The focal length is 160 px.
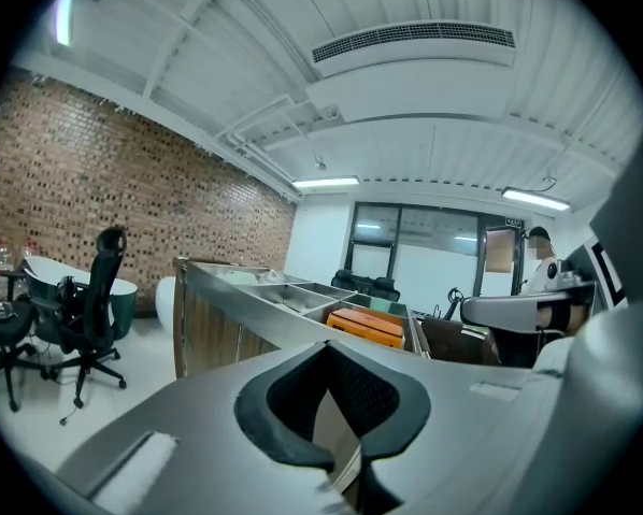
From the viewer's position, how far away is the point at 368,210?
10.478ft

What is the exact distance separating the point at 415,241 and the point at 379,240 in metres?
0.690

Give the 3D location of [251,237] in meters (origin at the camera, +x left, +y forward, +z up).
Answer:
(1.260, 2.743, 0.363)

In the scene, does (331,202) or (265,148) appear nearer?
(265,148)

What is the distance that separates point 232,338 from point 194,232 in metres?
2.248

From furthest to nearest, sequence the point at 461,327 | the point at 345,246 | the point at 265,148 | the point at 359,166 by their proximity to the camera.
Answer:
1. the point at 345,246
2. the point at 359,166
3. the point at 265,148
4. the point at 461,327

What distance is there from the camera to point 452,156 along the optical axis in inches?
62.82

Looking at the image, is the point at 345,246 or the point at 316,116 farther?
the point at 345,246

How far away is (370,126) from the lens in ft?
4.479

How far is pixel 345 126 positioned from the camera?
4.748 feet

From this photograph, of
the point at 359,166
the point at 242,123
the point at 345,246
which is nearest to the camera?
the point at 242,123

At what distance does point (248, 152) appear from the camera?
6.521ft

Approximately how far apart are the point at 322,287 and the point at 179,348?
771 mm

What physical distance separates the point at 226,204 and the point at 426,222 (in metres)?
3.494

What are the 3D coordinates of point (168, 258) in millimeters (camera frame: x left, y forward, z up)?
(1983, 1629, -26)

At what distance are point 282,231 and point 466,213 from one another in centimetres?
370.6

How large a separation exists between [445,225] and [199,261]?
11.592 feet

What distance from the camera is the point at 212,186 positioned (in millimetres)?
1980

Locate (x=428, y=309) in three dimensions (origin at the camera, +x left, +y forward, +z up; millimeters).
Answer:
(-1902, 2537, -927)

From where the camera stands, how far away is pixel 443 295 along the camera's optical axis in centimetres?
246.8

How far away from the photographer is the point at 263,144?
2.038 metres

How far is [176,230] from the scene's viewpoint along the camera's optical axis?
168.2 centimetres

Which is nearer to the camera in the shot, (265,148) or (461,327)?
(461,327)
